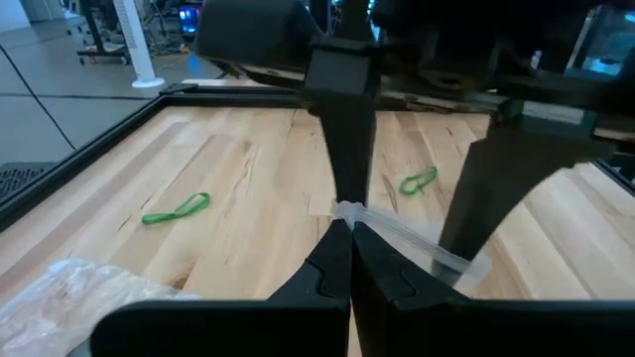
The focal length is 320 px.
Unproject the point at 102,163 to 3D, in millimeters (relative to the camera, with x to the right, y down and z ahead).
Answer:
(-322, -27, 472)

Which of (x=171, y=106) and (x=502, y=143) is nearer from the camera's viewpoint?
(x=502, y=143)

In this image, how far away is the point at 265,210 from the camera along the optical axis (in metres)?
0.375

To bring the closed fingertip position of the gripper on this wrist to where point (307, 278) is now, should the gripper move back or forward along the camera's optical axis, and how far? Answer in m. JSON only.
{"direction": "back", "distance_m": 0.043}

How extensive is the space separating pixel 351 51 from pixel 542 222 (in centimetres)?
35.3

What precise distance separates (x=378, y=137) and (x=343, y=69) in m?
0.431

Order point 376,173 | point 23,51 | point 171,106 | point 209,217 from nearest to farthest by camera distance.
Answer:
point 209,217, point 376,173, point 171,106, point 23,51

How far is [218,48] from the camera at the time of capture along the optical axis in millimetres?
115

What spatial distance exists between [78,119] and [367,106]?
10.071ft

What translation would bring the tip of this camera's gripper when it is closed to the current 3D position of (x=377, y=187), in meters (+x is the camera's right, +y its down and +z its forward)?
(0.063, -0.011, 0.303)

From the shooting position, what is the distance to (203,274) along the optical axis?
298mm

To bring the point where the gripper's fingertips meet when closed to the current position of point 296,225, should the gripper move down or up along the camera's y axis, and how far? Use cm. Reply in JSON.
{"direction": "down", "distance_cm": 2.9}

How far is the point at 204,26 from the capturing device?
0.114 meters

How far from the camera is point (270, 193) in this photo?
403 millimetres

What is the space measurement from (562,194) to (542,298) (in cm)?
17.9

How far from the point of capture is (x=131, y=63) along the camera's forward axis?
367.4cm

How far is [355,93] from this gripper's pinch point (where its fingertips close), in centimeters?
4.9

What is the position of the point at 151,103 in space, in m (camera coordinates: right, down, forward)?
(-0.333, -0.154, 0.630)

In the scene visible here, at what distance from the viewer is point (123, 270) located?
0.986 ft

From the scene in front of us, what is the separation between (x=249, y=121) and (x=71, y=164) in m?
0.276

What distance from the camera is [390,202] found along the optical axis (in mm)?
387

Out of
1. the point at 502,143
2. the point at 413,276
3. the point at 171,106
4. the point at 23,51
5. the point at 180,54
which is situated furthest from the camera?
the point at 23,51

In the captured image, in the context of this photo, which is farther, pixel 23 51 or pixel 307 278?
pixel 23 51

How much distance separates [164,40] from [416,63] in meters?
4.459

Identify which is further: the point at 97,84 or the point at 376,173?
the point at 97,84

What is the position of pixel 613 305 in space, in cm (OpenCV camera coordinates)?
(3.2, 1.3, 3.4)

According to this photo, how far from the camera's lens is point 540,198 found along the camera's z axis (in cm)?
39.2
